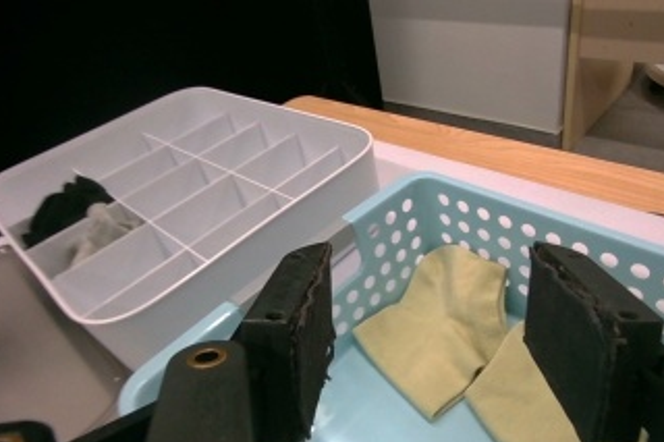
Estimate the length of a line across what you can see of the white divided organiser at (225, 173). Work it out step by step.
Physical size ≈ 24.2 cm
Opposite edges: (47, 285), (287, 108)
Size in pixels = √((287 - 47)² + (285 - 108)²) = 298 px
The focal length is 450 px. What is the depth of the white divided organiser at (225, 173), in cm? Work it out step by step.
Depth = focal length × physical size / size in pixels = 450 × 24.2 / 298 = 36.5 cm
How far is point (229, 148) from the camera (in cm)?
44.9
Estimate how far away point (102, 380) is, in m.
0.31
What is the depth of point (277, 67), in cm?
142.2
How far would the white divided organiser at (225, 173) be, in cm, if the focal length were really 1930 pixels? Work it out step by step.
Depth = focal length × physical size / size in pixels = 1930 × 24.2 / 298 = 156.7 cm
